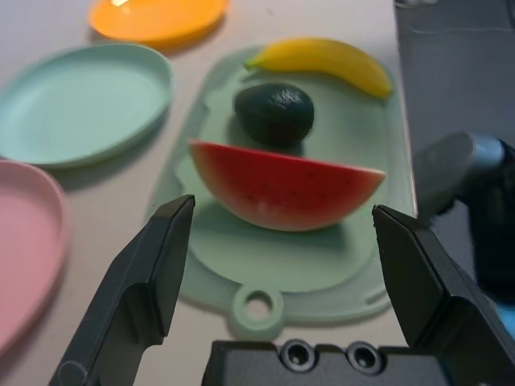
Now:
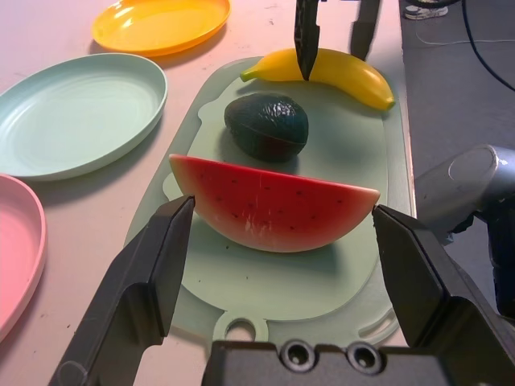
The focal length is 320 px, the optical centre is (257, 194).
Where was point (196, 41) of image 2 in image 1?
[198, 30]
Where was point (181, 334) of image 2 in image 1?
[202, 307]
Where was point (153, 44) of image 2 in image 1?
[154, 33]
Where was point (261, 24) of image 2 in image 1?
[260, 13]
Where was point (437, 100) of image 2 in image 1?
[426, 89]
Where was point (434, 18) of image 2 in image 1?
[424, 7]
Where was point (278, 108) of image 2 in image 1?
[285, 96]
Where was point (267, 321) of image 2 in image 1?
[282, 292]
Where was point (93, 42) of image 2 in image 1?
[93, 29]
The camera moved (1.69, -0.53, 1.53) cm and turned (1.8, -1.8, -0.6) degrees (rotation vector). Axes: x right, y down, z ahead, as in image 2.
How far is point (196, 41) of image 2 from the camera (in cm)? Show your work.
In image 1: (198, 30)
Lens distortion: small
Without the rotation = (198, 30) rotated by (-1.8, 1.8, 0.6) degrees = (211, 43)
Disparity in x = 211 - 196 = 15 px
Pixels from centre = 211 - 257 = -46 px
Depth = (focal length · move right - pixels from centre · move ahead) / disparity = (320 · 1.69 - (-46) · 1.53) / 15 = (540.8 - (-70.38)) / 15 = 611.18 / 15 = 40.7 cm
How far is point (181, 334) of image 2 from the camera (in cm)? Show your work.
In image 1: (202, 307)
Lens distortion: small
Without the rotation = (202, 307) rotated by (-1.8, 1.8, 0.6) degrees = (210, 317)
Disparity in x = 210 - 181 = 29 px
Pixels from centre = 210 - 257 = -47 px
Depth = (focal length · move right - pixels from centre · move ahead) / disparity = (320 · 1.69 - (-47) · 1.53) / 29 = (540.8 - (-71.91)) / 29 = 612.71 / 29 = 21.1 cm
